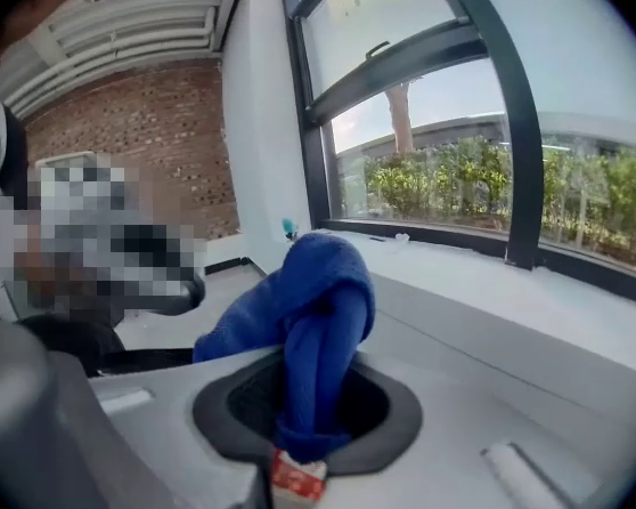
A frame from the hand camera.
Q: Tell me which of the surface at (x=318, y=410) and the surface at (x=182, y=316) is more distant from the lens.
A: The surface at (x=182, y=316) is the more distant one.
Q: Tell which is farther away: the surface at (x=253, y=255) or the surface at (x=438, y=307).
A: The surface at (x=253, y=255) is the farther one.
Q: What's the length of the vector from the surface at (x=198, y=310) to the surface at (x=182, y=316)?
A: Just about 11.6 centimeters.
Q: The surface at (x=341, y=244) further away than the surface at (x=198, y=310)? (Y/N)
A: N
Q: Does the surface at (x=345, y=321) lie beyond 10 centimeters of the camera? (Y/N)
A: N
